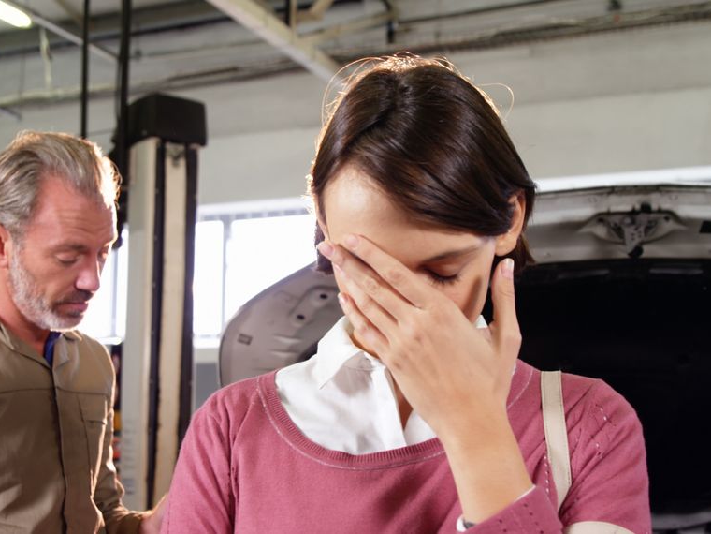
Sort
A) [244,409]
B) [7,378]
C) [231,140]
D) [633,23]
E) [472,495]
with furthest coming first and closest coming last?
[231,140]
[633,23]
[7,378]
[244,409]
[472,495]

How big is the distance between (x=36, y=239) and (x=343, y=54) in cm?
525

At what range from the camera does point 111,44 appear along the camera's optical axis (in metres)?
7.27

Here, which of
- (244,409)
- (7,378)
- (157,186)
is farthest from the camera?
(157,186)

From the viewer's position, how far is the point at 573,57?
6516mm

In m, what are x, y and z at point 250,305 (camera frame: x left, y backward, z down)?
(0.25, -1.96, 0.09)

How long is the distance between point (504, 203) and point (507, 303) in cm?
14

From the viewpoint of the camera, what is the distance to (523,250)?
1143 millimetres

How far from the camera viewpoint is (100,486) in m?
1.90

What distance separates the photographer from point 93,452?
1839 mm

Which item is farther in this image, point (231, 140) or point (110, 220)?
point (231, 140)

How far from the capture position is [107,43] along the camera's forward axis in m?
7.24

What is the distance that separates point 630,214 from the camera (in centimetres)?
174

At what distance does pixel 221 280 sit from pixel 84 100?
4250 millimetres

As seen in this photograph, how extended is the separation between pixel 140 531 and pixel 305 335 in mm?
570

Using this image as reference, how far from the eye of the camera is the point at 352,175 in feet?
3.24

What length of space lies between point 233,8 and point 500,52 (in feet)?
8.02

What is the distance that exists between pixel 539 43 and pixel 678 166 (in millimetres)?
1398

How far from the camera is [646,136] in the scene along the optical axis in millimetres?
6325

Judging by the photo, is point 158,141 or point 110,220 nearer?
point 110,220

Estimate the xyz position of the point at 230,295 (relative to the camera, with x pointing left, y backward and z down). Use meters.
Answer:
(1.12, -7.41, 0.26)

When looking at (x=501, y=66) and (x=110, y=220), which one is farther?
(x=501, y=66)

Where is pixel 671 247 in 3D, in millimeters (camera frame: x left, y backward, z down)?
(-673, -1805, -41)
